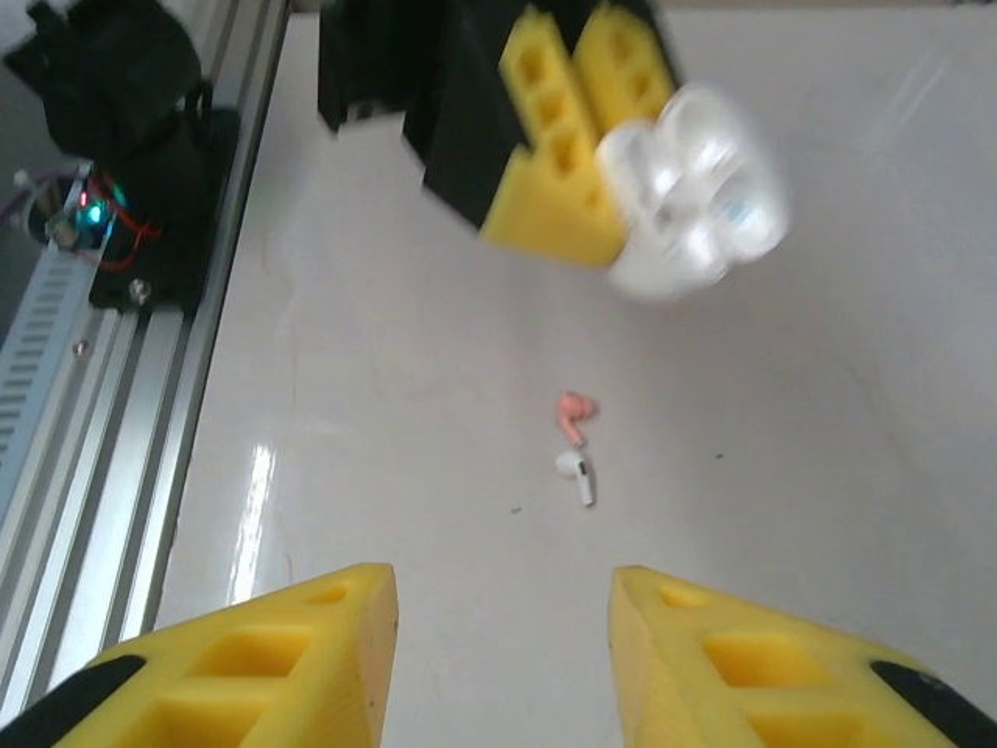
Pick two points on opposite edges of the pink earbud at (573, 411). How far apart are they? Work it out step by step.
Real span ≈ 2.5 cm
Endpoints: (565, 433), (581, 395)
Span in pixels = √((581 - 565)² + (433 - 395)²) = 41 px
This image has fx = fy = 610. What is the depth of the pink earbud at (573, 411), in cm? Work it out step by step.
Distance = focal length · real span / span in pixels = 610 · 2.5 / 41 = 37.2 cm
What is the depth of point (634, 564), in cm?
32.6
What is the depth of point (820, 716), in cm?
5.7
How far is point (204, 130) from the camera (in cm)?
44.1
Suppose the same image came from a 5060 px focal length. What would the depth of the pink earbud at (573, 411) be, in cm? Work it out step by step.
Distance = focal length · real span / span in pixels = 5060 · 2.5 / 41 = 308.5 cm
